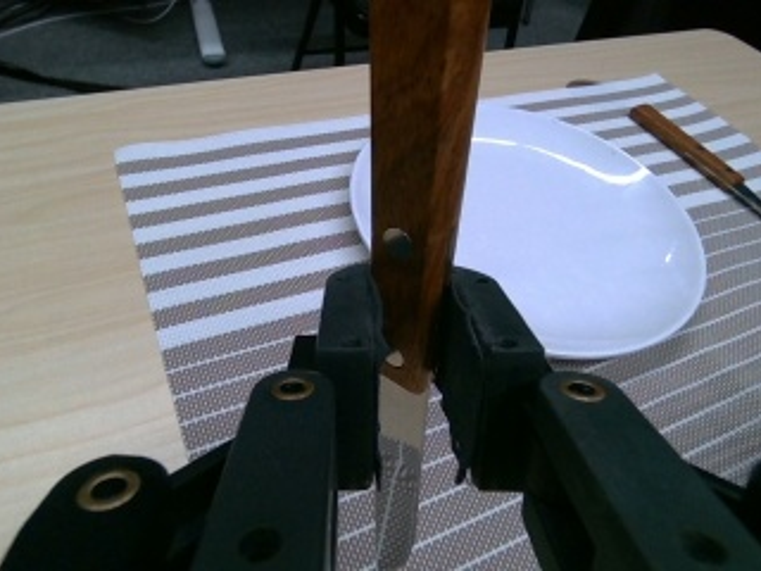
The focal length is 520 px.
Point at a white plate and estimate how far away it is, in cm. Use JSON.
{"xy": [579, 229], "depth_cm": 30.4}
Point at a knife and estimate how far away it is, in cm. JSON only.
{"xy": [426, 32], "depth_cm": 6.5}
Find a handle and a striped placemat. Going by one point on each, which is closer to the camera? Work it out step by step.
Handle: at (645, 113), depth ≈ 39.5 cm
Striped placemat: at (750, 386), depth ≈ 25.2 cm
Compare the depths: 25.2 < 39.5
Answer: striped placemat
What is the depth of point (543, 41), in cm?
185.5
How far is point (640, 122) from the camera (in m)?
0.397
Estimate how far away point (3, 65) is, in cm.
141.9
